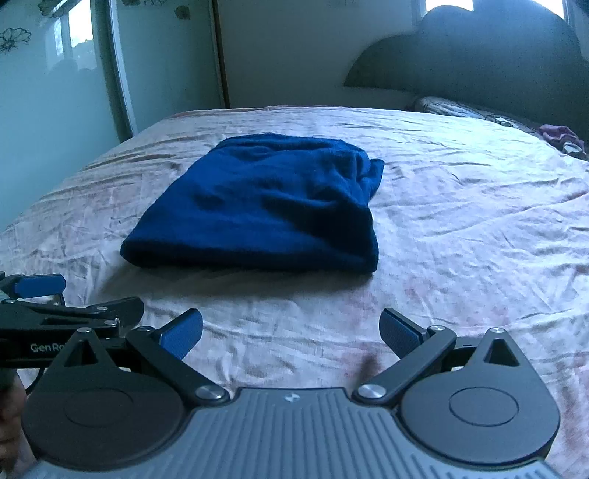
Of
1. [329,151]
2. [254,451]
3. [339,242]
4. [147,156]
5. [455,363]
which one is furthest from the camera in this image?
[147,156]

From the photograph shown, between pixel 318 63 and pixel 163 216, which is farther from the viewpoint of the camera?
pixel 318 63

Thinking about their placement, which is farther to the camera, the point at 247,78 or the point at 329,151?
the point at 247,78

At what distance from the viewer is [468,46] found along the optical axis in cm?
91.2

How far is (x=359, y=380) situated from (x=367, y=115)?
62.5 centimetres

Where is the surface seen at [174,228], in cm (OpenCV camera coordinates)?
(-9.7, -1.5, 20.5)

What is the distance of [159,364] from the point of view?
0.216 ft

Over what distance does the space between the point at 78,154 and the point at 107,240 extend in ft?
2.682

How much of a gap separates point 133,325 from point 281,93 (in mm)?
1579

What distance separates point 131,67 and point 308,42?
0.921 meters

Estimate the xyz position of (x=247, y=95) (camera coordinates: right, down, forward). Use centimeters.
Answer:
(-29.8, -92.6, 148.6)

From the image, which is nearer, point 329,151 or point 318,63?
point 329,151

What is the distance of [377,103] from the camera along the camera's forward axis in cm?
130.4

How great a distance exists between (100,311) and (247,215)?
0.138m

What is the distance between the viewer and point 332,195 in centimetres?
21.1

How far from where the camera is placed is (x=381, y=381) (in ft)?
0.203

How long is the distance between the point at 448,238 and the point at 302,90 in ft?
4.799

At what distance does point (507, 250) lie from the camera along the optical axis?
0.659 feet

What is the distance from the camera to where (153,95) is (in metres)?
0.977

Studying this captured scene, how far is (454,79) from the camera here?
3.478 ft

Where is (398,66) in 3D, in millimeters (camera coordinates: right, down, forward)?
(535, -940, 1135)

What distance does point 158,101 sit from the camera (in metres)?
1.012

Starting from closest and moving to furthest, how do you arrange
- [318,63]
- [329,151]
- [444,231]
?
1. [444,231]
2. [329,151]
3. [318,63]
